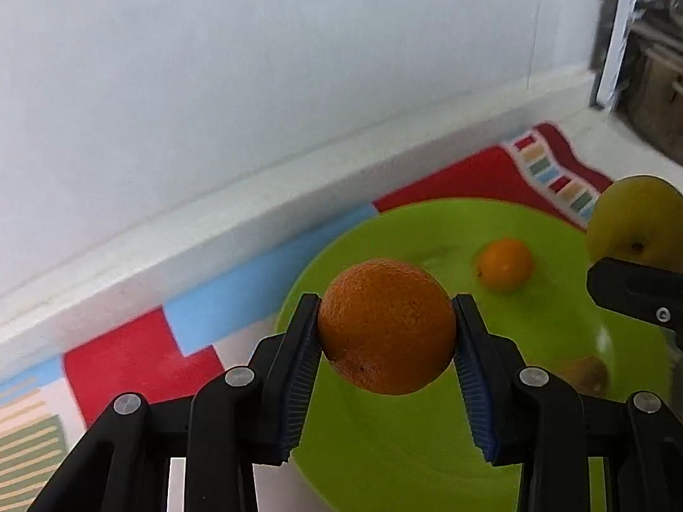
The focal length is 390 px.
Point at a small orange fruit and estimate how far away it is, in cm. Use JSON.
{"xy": [505, 262], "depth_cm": 21.5}
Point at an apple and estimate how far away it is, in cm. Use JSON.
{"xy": [642, 229], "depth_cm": 12.8}
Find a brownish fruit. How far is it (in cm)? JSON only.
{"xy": [586, 374], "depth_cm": 15.9}
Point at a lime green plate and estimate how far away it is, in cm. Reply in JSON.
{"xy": [408, 460], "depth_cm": 15.3}
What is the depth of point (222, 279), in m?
0.226
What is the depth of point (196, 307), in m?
0.211
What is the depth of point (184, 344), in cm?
19.6
